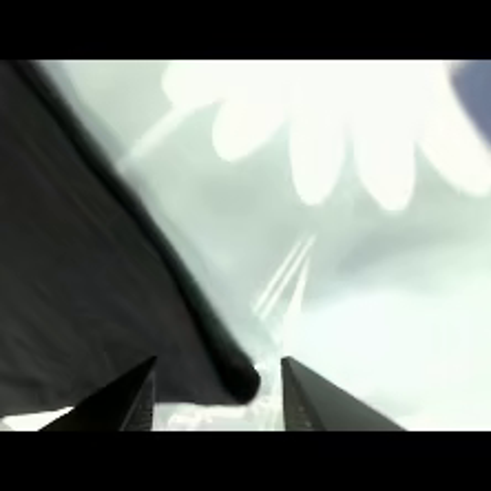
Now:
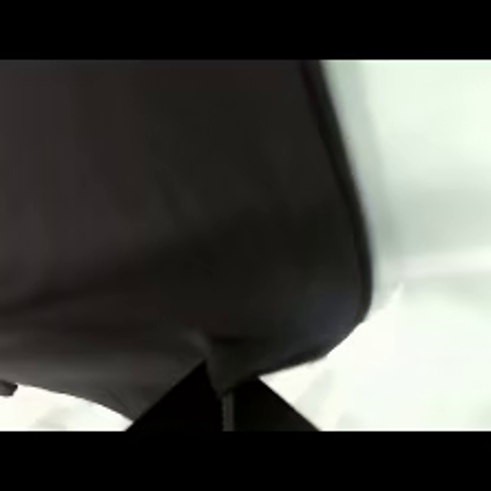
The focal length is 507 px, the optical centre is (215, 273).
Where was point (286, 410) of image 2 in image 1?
on the gripper
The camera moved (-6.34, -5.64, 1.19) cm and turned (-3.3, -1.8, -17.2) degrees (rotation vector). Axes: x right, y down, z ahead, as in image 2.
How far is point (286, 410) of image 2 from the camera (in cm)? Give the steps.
In image 1: it moves with the camera, so can't triangulate
Depth by eye ~ 14.3 cm
